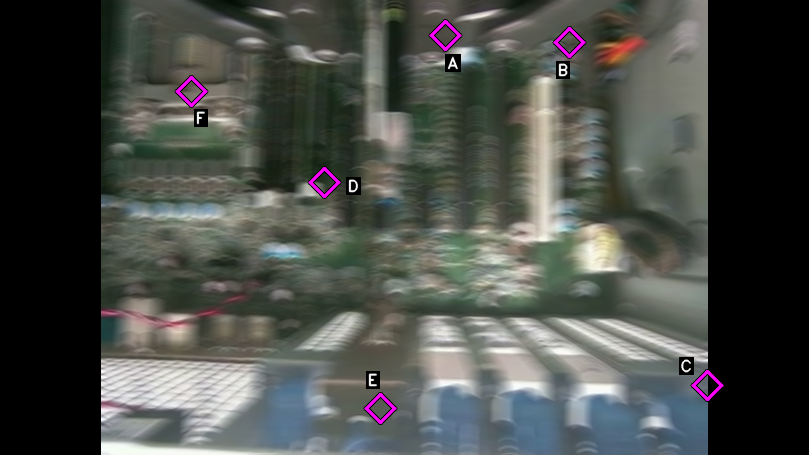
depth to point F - 23.4 cm
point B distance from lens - 22.7 cm
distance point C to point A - 11.6 cm
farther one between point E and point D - point D
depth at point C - 11.4 cm
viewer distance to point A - 9.5 cm
